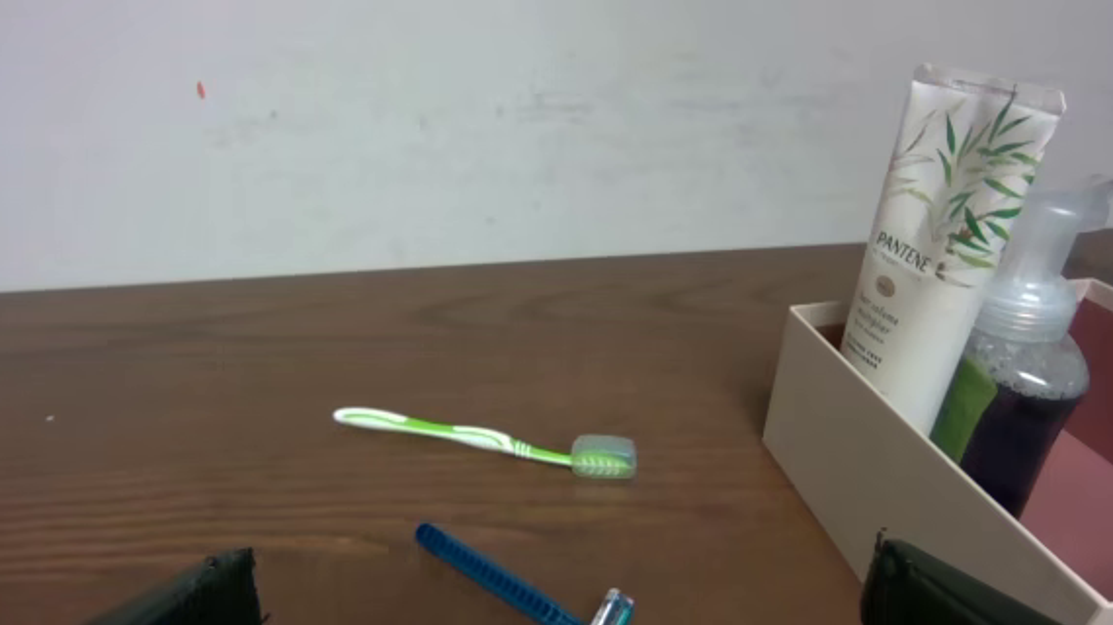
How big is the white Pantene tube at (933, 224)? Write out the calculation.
Real size ≈ 12.7 cm
Edges: (869, 379), (994, 78)
Apparent size = √((994 - 869)² + (379 - 78)²) = 326 px
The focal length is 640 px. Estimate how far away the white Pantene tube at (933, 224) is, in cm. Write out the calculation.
Depth = focal length × real size / apparent size = 640 × 12.7 / 326 = 24.9 cm
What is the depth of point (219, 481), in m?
0.356
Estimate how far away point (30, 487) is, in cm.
35.2
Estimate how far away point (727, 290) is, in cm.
56.1
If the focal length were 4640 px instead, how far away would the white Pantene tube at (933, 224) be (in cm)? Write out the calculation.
Depth = focal length × real size / apparent size = 4640 × 12.7 / 326 = 180.8 cm
